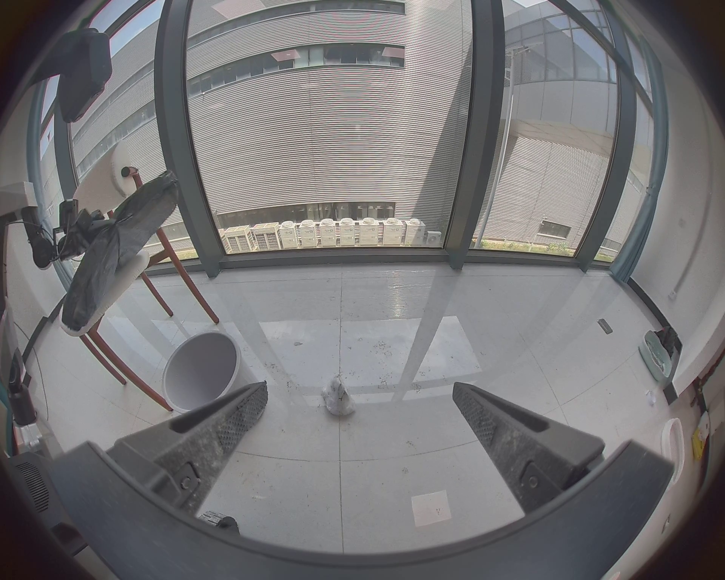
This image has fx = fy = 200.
which one is more distant the point at (349, 434) or the point at (239, 266)
(a) the point at (349, 434) (b) the point at (239, 266)
-> b
If you measured from the camera, would the point at (350, 432) or the point at (267, 127) be closer?
(a) the point at (267, 127) (b) the point at (350, 432)
-> b
Relative to the camera, is the point at (510, 388) farther off than the point at (355, 273)?
(a) Yes (b) No
-> b
camera to the point at (301, 452) distance pls
(a) 10 cm (b) 43 cm (c) 27 cm (d) 17 cm
-> b
Any idea how far the point at (350, 432) is from the point at (267, 127)?
(a) 247 cm (b) 130 cm (c) 68 cm (d) 471 cm
-> b
